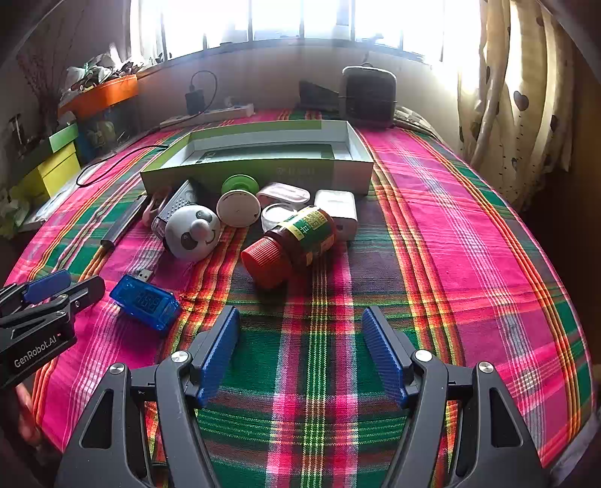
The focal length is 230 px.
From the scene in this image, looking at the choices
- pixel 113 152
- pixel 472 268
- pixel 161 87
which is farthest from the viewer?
pixel 161 87

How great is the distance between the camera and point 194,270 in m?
0.15

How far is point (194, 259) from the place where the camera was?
0.493 ft

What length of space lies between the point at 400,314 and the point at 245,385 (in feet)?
0.31

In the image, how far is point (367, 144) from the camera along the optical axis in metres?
0.33

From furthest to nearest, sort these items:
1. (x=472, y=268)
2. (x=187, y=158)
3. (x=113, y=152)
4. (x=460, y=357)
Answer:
1. (x=113, y=152)
2. (x=187, y=158)
3. (x=472, y=268)
4. (x=460, y=357)

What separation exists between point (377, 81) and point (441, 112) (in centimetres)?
33.5

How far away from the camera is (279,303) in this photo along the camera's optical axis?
0.13 meters

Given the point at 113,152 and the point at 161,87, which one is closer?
the point at 113,152

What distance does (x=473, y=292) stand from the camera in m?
0.13

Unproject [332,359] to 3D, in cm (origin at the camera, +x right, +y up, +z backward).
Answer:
(1.7, -5.4, -10.7)

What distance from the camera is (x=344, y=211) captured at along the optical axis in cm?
16.2

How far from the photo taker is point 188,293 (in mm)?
136

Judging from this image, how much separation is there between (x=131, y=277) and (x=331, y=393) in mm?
142

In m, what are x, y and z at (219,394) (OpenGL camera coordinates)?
(-0.039, -0.070, -0.093)

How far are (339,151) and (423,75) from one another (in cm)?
50.4

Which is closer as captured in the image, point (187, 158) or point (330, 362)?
point (330, 362)

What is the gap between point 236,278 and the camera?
0.14 meters

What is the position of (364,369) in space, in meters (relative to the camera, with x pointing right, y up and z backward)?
(0.033, -0.059, -0.103)

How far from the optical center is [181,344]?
0.11 metres

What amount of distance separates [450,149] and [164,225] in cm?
50.1

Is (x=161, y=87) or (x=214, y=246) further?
(x=161, y=87)

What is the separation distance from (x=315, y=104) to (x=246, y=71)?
8.67 inches
